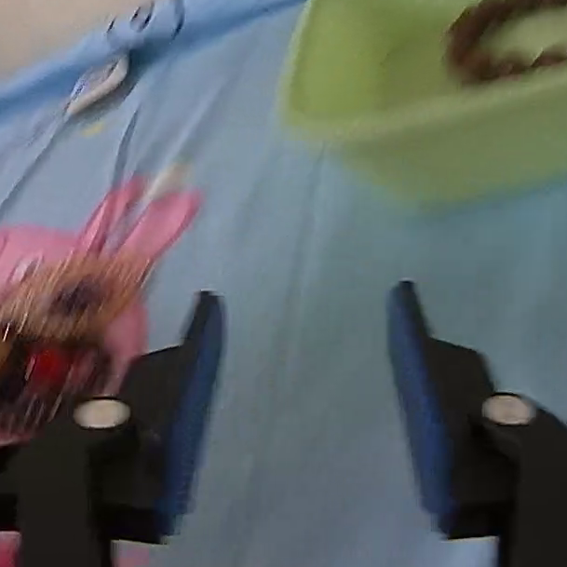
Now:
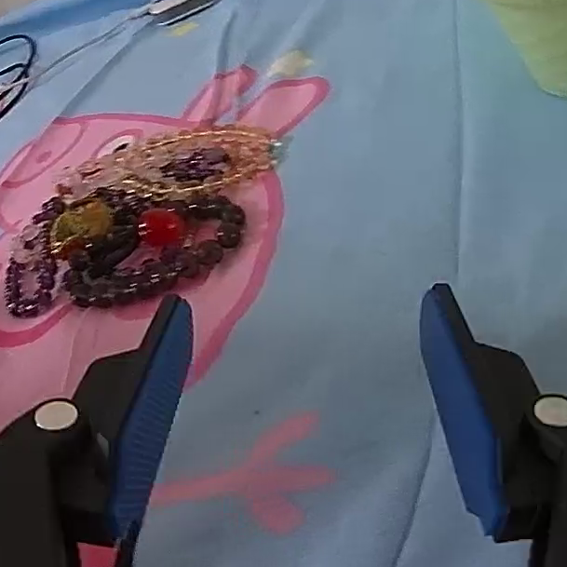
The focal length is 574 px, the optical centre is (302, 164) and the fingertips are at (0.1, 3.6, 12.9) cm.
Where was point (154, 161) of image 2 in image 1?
[48, 292]
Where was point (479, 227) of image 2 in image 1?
[304, 374]
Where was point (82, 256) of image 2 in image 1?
out of view
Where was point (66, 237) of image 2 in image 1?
out of view
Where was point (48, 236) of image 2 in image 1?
out of view
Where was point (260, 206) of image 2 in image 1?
[127, 340]
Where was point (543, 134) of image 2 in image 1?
[383, 264]
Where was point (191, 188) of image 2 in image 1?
[71, 324]
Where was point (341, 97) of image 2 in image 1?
[210, 215]
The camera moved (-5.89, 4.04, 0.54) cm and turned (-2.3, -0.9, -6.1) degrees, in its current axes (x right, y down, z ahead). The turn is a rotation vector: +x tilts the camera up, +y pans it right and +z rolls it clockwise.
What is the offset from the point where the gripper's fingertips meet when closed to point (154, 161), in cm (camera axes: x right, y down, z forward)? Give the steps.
Same point in image 1: (48, 292)
Lens distortion: too large to triangulate
Depth by eye: about 26.0 cm
Right of the camera: about -6.9 cm
Down from the camera: about -0.2 cm
From the fingertips = (right, down, depth) - fingertips = (-6.9, -0.2, 26.0) - (0.1, 3.6, 12.9) = (-7.0, -3.8, 13.1) cm
Is that point where the fingertips would close? no
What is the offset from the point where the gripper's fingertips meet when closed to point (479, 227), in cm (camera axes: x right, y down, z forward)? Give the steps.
Same point in image 1: (304, 374)
Lens distortion: small
With the camera's turn undone = (304, 374) rotated by (2.3, 0.9, 6.1) degrees = (292, 348)
Shift in x = 292 - 479 = -187 px
Pixels from centre = 292 - 302 = -10 px
Depth = (focal length * move right - pixels from centre * move ahead) / shift = (574 * (-5.89) - (-10) * 0.54) / (-187) = (-3380.86 - (-5.4)) / (-187) = -3375.46 / (-187) = 18.1 cm
Right of the camera: about 5.8 cm
Down from the camera: about 2.0 cm
From the fingertips = (right, down, depth) - fingertips = (5.8, 2.0, 18.1) - (0.1, 3.6, 12.9) = (5.7, -1.6, 5.2) cm
Is that point where the fingertips would close? no
